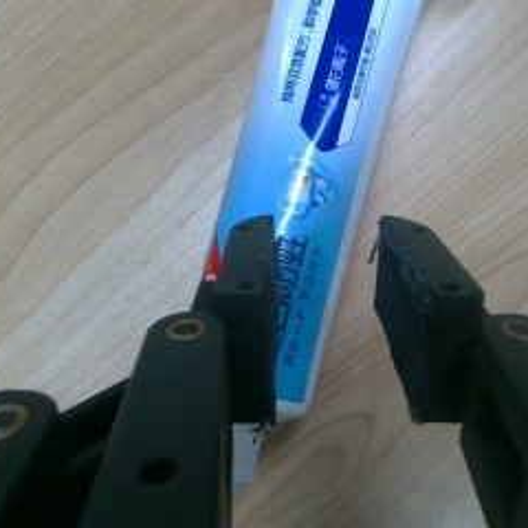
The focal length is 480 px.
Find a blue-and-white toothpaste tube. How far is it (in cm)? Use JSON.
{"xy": [337, 40], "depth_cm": 13.3}
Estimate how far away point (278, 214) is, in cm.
12.7
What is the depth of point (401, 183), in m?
0.157
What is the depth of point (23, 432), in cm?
5.7
